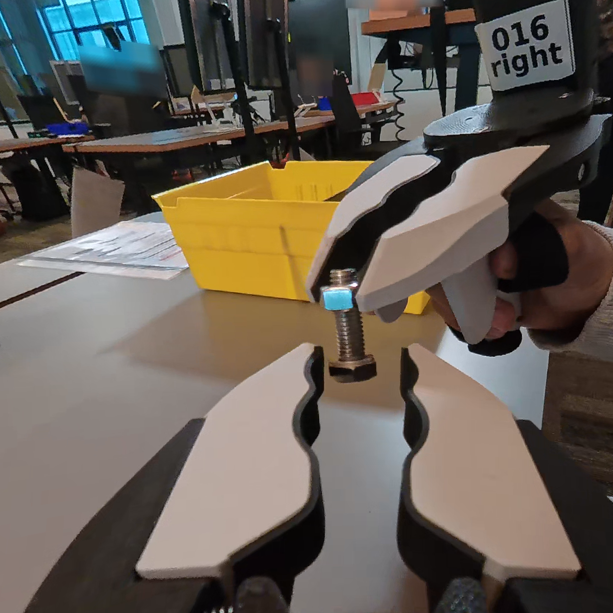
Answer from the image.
point 252,237 z distance from camera: 420 mm.
camera-to-point 499,420 distance: 83 mm.
greater camera distance (point 107,115, point 605,548): Point 107,115.
distance camera to point 328,162: 565 mm.
